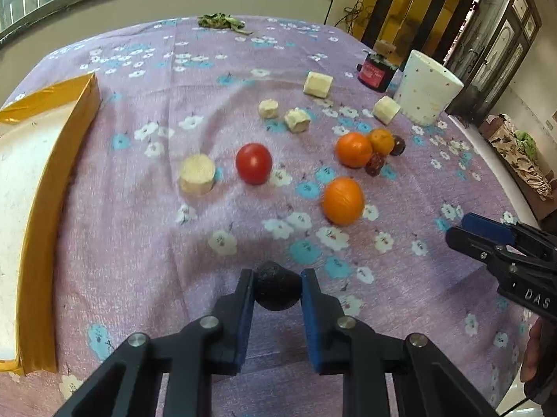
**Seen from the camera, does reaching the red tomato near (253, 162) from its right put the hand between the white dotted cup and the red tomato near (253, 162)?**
Yes.

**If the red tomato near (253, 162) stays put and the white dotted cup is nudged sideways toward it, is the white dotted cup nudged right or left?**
Left.

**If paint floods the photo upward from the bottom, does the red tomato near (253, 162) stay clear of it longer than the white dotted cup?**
No.

